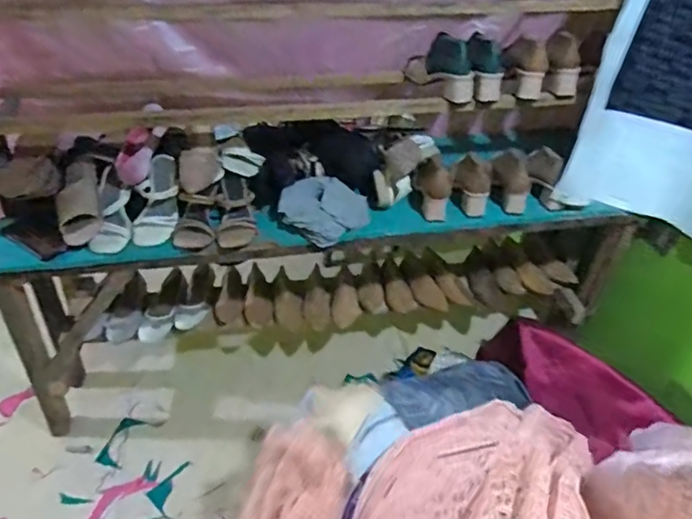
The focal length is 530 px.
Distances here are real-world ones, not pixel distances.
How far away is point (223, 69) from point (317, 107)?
25.5 centimetres

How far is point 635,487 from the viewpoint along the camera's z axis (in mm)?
554

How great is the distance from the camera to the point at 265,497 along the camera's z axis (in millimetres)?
970

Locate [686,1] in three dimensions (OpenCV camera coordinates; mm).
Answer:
(759, -576, 1172)

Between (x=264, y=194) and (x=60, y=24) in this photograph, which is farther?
(x=264, y=194)

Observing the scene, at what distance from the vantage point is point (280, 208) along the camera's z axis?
1.197m

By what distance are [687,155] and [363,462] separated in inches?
39.34

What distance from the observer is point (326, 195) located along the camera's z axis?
1.220 m

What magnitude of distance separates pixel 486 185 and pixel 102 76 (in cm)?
92.9

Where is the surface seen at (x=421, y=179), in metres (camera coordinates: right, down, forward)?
(0.186, -0.197, 1.306)

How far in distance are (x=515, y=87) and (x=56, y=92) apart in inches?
40.68

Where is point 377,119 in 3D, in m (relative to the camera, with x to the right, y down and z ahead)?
(0.079, -0.359, 1.352)

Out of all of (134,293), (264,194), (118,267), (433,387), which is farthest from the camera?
(134,293)

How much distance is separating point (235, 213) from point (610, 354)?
3.985 ft

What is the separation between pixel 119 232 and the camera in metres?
1.134

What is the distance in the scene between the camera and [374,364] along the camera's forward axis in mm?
1794

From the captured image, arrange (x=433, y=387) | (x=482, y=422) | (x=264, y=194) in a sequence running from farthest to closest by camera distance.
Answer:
(x=264, y=194) → (x=433, y=387) → (x=482, y=422)

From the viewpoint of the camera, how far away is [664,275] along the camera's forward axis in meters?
1.457

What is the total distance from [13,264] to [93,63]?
47.4 cm

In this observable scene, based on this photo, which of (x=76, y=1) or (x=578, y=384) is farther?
(x=578, y=384)

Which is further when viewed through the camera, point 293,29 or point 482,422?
point 293,29

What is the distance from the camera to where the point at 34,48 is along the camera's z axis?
102.0cm

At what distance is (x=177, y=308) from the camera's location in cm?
147.5
